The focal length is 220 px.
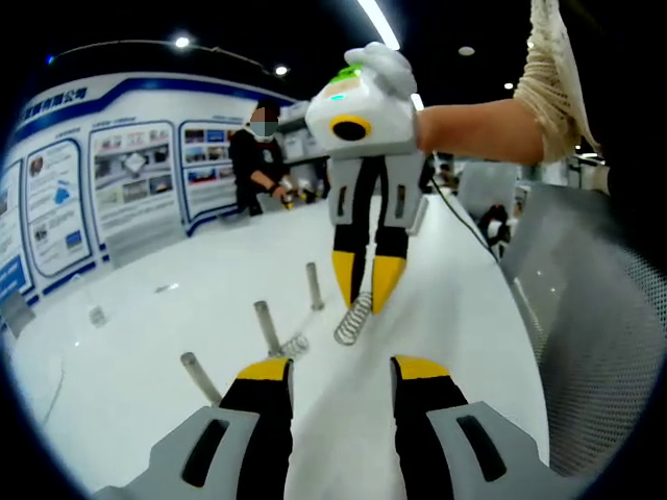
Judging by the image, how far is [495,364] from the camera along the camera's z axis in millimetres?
138

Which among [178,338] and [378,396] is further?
[178,338]

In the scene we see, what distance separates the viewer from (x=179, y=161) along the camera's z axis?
63.65 inches

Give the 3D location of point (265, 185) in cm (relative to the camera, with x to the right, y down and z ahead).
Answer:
(-45.4, -43.7, 129.0)

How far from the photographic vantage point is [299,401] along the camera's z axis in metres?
0.139

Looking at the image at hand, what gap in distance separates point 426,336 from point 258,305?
0.517ft

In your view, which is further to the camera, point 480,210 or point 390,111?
point 480,210

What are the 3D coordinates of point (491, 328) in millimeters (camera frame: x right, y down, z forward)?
(159, 76, 180)

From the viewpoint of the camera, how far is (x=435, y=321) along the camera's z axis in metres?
0.213

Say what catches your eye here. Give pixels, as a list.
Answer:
- white table (114,365)

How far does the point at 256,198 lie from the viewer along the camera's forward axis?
1.402 meters

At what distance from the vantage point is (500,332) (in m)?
0.171

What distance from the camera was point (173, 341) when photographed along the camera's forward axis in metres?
0.204

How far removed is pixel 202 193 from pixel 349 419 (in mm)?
2410

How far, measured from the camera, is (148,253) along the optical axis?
0.730 meters

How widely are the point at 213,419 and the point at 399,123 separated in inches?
7.03

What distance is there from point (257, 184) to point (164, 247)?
72.4 centimetres

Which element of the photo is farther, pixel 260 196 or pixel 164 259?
pixel 260 196
